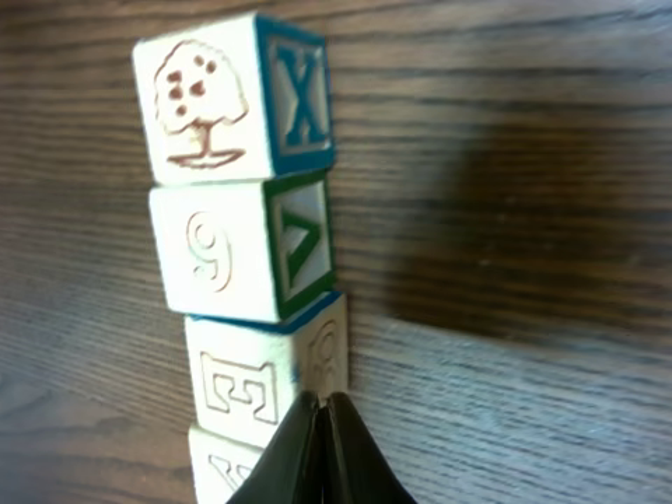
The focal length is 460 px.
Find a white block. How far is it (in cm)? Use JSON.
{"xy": [258, 361], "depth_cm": 9.8}
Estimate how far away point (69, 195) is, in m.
0.16
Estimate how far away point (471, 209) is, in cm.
10.0
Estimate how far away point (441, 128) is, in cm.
9.9
